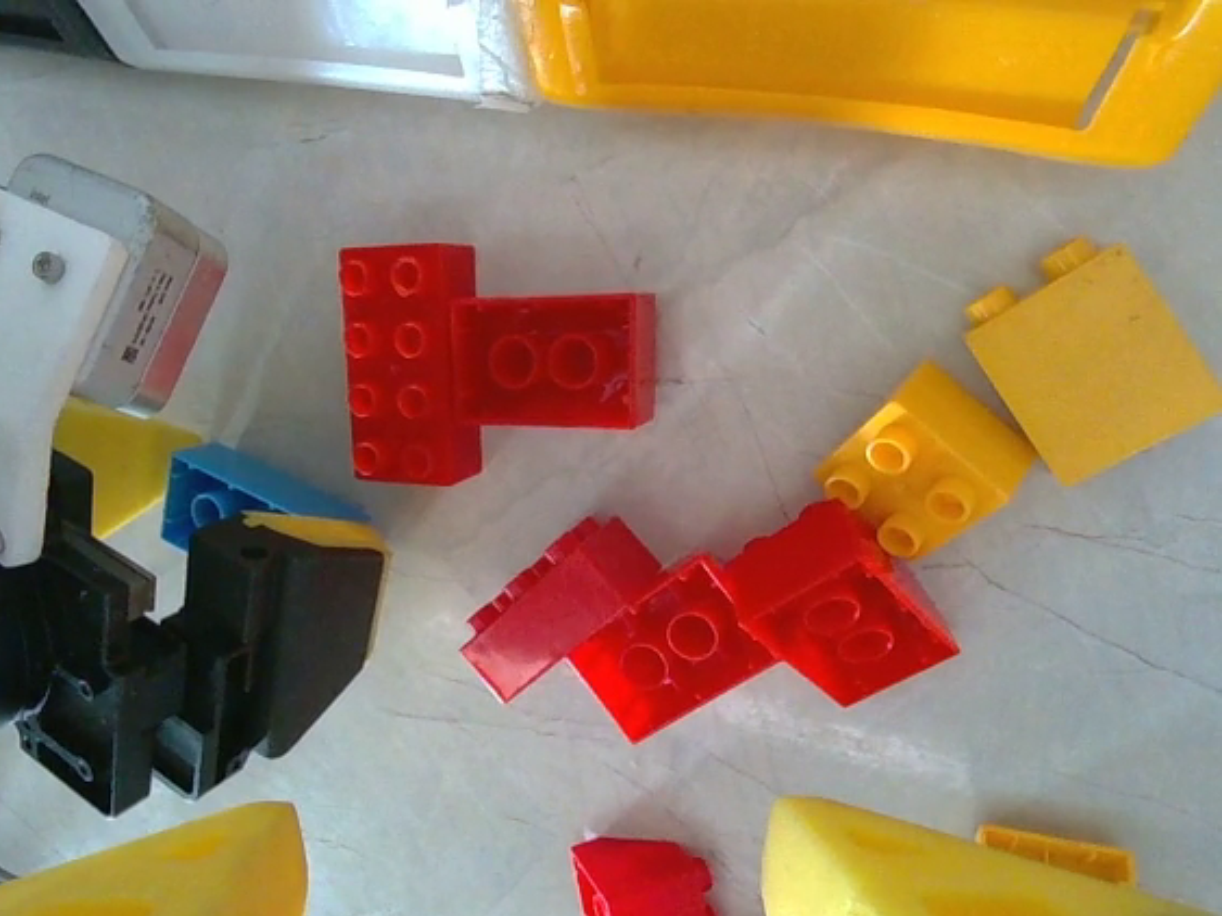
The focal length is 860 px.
The arm sets a ruler down so it separates the yellow lego located at <1088, 359> from the red lego located at <539, 359>. Which side of the ruler is the red lego located at <539, 359> on in the image, left or right? Answer: left
Claim one: the red lego located at <539, 359> sits left of the blue brick located at <220, 482>. Claim two: the red lego located at <539, 359> sits right of the blue brick located at <220, 482>. Which claim is false, the first claim or the second claim? Answer: the first claim
To tow the blue brick located at <220, 482> closer to the centre of the photo, which side of it should the rope be tied to, left or right? Answer: right
Suppose a sound pulse were emitted from the camera. Which would it hit later, the blue brick located at <220, 482> or the yellow lego located at <1088, 359>? Answer: the blue brick
